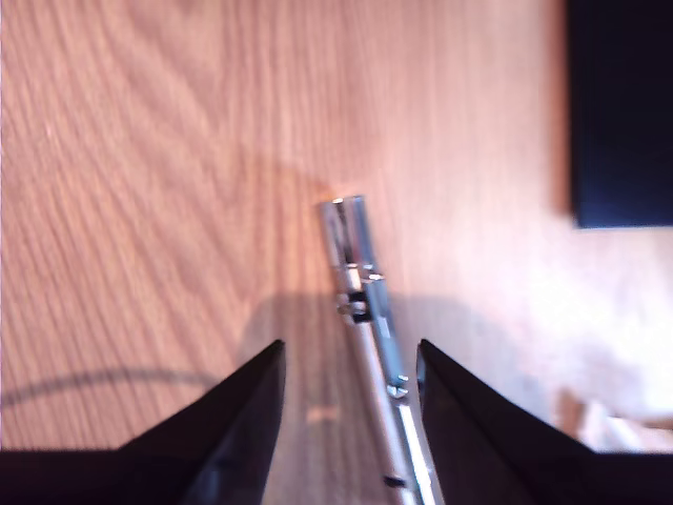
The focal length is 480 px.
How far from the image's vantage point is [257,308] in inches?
6.22

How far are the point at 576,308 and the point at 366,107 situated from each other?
115mm

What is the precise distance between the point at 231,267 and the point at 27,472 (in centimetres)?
10.3

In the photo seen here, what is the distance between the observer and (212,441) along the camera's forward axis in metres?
0.08

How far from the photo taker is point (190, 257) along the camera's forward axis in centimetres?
15.2

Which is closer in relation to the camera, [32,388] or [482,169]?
[32,388]

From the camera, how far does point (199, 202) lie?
152 millimetres

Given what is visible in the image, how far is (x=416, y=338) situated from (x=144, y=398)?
93mm

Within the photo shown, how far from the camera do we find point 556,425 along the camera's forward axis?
190 mm

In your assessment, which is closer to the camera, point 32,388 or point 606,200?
point 32,388

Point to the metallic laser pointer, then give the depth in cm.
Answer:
[370, 317], 15.1 cm

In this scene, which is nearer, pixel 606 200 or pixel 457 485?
pixel 457 485

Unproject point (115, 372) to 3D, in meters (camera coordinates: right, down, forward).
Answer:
(-0.069, 0.037, 0.147)

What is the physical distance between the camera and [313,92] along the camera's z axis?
16.2 centimetres

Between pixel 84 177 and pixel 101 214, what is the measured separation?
0.039ft

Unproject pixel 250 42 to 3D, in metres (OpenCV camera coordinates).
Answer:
(-0.030, -0.068, 0.156)

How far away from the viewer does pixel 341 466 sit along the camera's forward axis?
167 millimetres

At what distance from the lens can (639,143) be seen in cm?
19.1
